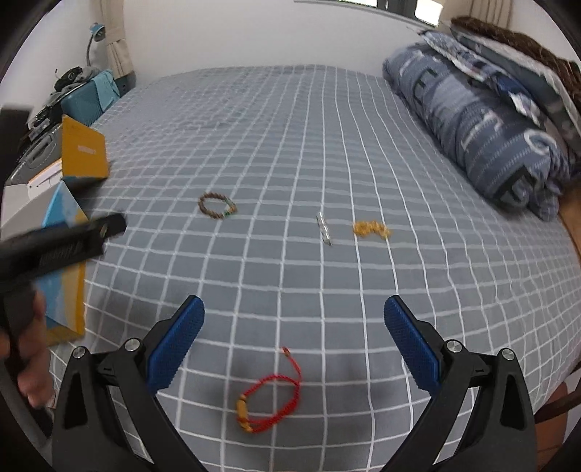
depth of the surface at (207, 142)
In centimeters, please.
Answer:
48.2
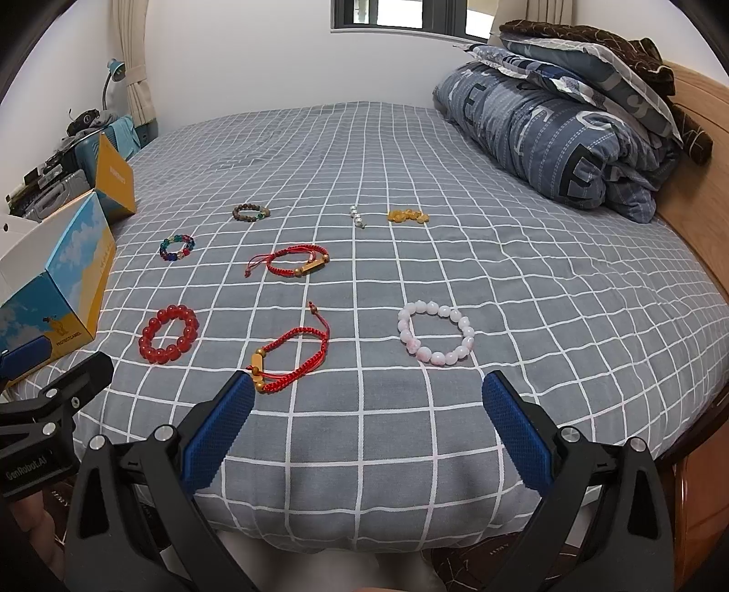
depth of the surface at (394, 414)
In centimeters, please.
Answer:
18.1
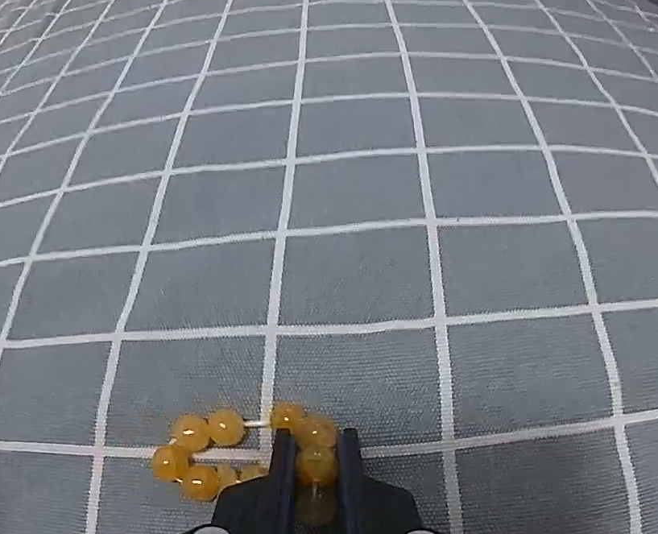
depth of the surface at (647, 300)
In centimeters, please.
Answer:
13.5
